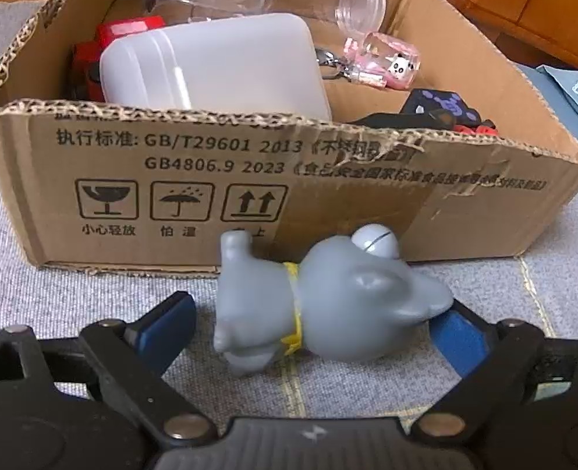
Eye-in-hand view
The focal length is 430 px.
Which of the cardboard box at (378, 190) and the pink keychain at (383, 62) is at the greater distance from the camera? The pink keychain.
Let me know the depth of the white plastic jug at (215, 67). 0.145 m.
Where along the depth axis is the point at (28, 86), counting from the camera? 0.124 m.
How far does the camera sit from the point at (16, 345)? 0.079 m.
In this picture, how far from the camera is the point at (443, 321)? 0.128 m.
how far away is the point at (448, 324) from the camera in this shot 0.126 m.
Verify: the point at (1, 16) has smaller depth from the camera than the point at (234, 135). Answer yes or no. No.
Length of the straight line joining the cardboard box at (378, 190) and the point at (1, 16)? 0.302 m.
